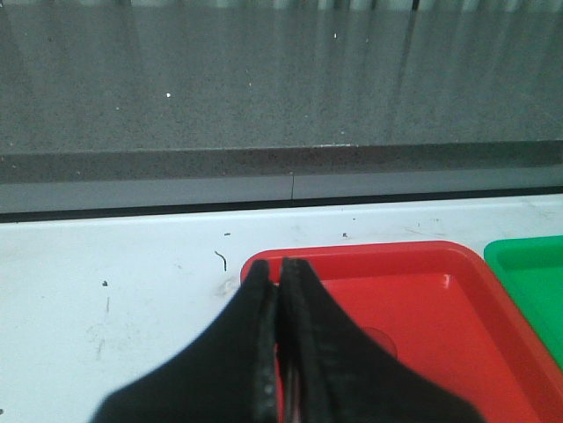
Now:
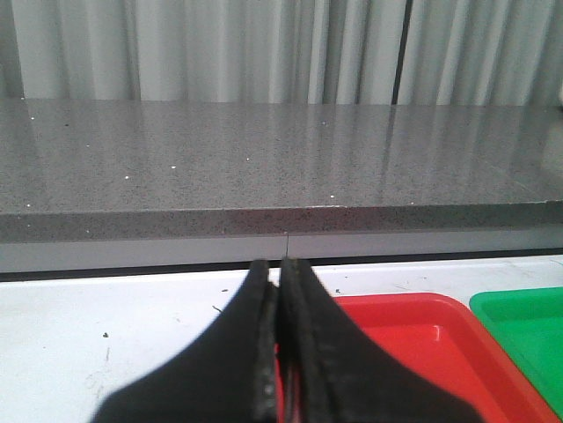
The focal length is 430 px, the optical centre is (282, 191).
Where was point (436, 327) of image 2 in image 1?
[446, 276]
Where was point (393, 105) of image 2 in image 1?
[414, 10]
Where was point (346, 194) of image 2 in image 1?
[358, 129]
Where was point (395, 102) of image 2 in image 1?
[416, 7]
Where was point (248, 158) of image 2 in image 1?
[250, 82]
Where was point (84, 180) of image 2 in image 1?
[71, 111]
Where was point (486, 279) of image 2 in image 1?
[501, 221]
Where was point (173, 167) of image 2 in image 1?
[168, 95]
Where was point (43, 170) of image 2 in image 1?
[26, 99]
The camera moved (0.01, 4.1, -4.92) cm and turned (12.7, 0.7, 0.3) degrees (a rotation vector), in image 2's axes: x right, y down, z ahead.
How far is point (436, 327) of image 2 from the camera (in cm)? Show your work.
Same point in image 1: (446, 276)
Lens distortion: small
With the camera's turn undone = (446, 276) rotated by (-12.7, -0.7, -0.3) degrees = (452, 380)
Shift in y = 380 - 327 = 53 px
Pixels from centre = 380 - 191 = 189 px
Depth = (focal length * move down - pixels from centre * move ahead) / shift = (430 * 4.1 - 189 * (-4.92)) / 53 = (1763 - (-929.88)) / 53 = 2692.88 / 53 = 50.8 cm
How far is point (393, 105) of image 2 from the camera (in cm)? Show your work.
Same point in image 1: (414, 10)
Lens distortion: small
With the camera's turn undone = (414, 10) rotated by (-12.7, -0.7, -0.3) degrees = (399, 114)
Shift in y = 114 - 105 = 9 px, too small to triangulate
Estimated depth ≈ 124.7 cm
